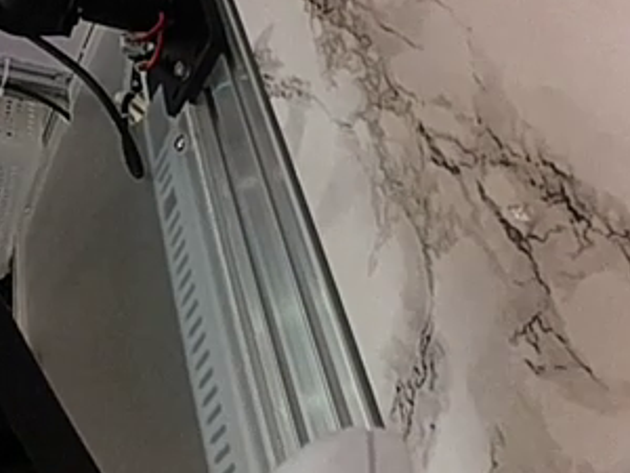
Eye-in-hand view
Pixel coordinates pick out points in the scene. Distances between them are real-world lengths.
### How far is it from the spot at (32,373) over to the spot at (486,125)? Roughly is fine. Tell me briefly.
Straight line: 0.17 metres.

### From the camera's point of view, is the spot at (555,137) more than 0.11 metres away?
Yep.

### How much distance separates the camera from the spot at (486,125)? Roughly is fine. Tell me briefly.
I'd say 0.23 metres.

